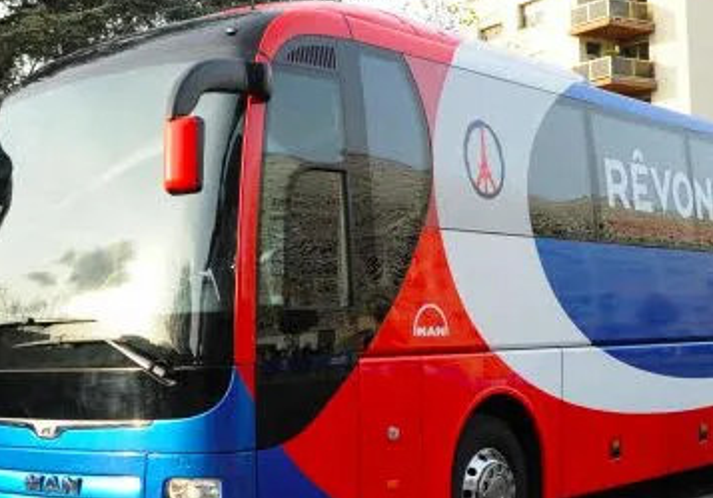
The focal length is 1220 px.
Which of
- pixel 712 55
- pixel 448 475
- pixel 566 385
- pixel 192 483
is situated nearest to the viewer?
pixel 192 483

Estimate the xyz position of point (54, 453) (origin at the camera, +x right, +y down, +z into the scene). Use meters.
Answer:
(-1.62, 1.09, 6.64)

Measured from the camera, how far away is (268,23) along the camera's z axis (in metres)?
6.85

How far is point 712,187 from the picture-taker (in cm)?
1114

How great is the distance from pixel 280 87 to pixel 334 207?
0.74 m

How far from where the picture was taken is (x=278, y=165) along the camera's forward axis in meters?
6.60

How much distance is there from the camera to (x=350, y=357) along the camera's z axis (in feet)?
22.7

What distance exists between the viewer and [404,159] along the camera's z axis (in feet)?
24.6

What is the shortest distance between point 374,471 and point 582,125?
365 cm

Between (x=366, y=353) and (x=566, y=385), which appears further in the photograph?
(x=566, y=385)

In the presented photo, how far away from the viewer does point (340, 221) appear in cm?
693

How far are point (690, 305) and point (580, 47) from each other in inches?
2073

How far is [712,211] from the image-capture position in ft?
36.3

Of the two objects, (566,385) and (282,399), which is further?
(566,385)

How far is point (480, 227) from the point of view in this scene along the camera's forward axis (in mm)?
8073

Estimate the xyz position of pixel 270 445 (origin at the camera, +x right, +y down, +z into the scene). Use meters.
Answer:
(-0.44, 1.01, 6.40)

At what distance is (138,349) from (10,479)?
125 centimetres

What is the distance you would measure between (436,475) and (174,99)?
9.85ft

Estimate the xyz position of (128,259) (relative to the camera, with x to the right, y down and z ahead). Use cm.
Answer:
(-119, 5, 643)

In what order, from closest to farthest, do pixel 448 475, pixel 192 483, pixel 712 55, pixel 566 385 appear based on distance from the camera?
1. pixel 192 483
2. pixel 448 475
3. pixel 566 385
4. pixel 712 55

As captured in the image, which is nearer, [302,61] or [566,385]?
[302,61]

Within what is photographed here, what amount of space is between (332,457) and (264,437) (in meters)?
0.55

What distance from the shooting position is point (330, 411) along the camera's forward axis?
677cm
